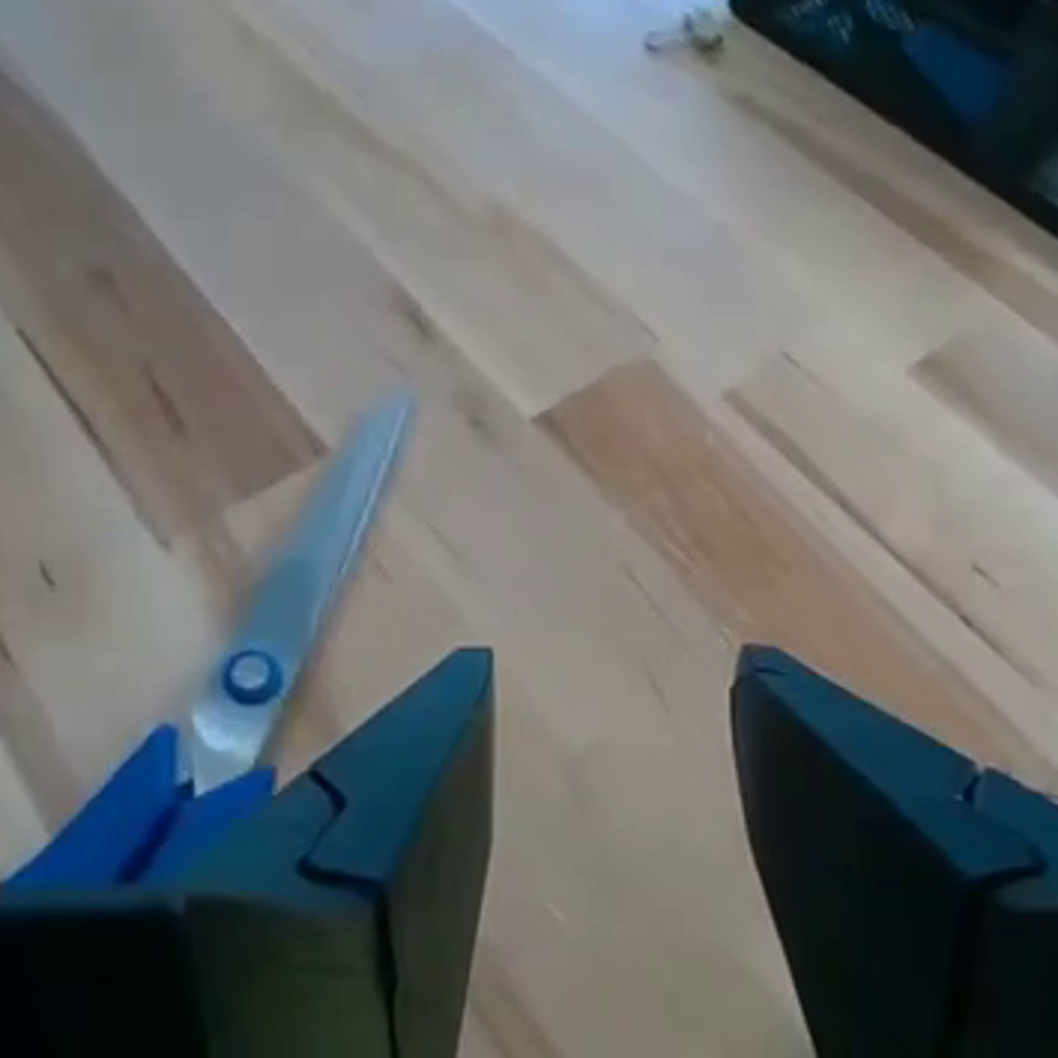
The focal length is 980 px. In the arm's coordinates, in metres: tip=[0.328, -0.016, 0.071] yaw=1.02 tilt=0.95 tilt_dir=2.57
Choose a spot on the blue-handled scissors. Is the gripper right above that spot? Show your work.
Blue-handled scissors: at (189, 784)
Where the gripper would land: (581, 878)
Offset right in the image ≈ -0.072 m
Offset up in the image ≈ 0.013 m
Image right, in the arm's axes = (cos(yaw), sin(yaw)) = (cos(1.02), sin(1.02)) = (0.523, 0.852)
Image up, in the arm's axes = (-sin(yaw), cos(yaw)) = (-0.852, 0.523)
Move = offset right · image right + offset up · image up = -0.072 · (0.523, 0.852) + 0.013 · (-0.852, 0.523) = (-0.049, -0.055) m
Goal = tip + move = (0.328, -0.016) + (-0.049, -0.055) = (0.279, -0.071) m
Distance to move = √((-0.049)² + (-0.055)²) = 0.074 m
Lined up (within 0.02 m)? 0.074 ≥ 0.02, so no
